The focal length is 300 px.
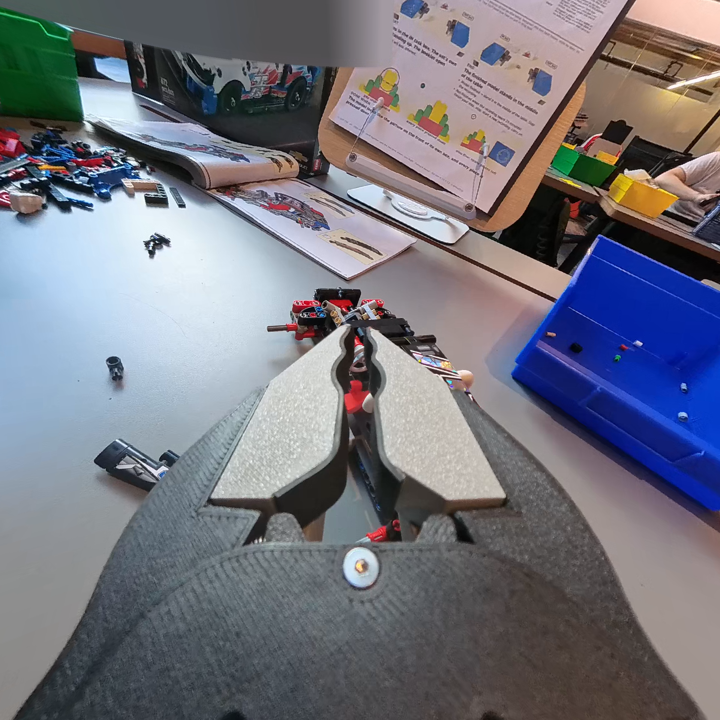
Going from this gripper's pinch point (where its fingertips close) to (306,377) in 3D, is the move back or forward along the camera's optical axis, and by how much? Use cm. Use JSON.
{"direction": "back", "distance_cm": 5.2}

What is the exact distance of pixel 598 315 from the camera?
0.454 m

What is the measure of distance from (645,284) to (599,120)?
21.371 feet

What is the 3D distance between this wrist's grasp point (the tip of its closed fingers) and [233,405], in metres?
0.105

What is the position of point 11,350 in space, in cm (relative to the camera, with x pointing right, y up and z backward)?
(-21.3, 0.6, -18.4)

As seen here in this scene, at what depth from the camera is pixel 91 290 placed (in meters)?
0.235

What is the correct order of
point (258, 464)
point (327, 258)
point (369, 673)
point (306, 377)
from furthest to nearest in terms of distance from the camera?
point (327, 258) → point (306, 377) → point (258, 464) → point (369, 673)

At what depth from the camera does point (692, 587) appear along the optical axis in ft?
0.651

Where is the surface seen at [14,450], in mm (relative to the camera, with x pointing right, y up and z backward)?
(-171, -45, -150)

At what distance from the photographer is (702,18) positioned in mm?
4028

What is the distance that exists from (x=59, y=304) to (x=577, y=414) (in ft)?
1.409

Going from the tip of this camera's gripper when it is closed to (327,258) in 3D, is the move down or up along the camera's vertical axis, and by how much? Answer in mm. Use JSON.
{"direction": "up", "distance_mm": 110}

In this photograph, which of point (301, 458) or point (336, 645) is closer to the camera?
point (336, 645)

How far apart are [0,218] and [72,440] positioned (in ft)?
0.833

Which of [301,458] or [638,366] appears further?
[638,366]

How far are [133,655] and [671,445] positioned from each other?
0.333 m

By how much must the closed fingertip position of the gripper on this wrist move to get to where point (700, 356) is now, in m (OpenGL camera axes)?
(0.460, -0.009, -0.255)

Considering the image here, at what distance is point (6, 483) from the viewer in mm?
140

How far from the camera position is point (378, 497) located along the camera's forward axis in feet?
0.264

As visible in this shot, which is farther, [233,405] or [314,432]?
[233,405]

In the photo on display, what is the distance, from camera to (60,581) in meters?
0.123

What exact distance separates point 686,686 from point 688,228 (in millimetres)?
2109

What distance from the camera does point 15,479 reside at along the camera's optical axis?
0.142 m

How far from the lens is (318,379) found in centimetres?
9.9

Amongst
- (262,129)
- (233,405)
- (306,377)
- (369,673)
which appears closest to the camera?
(369,673)

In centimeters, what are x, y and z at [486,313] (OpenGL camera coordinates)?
(16.3, 6.0, -39.0)

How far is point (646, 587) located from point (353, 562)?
25.2 cm
